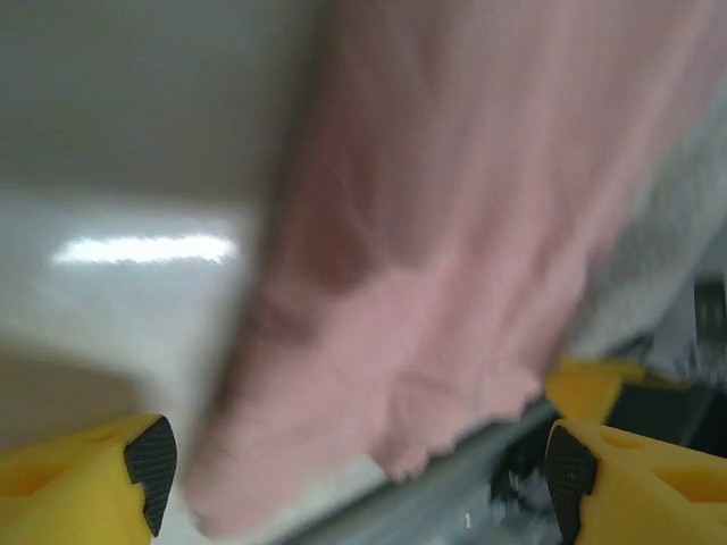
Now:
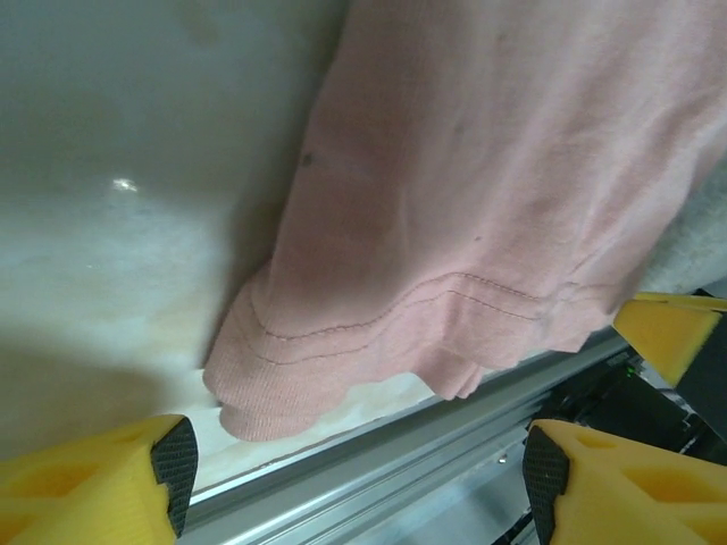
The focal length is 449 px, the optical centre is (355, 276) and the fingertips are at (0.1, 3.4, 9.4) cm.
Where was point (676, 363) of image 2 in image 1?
[597, 417]
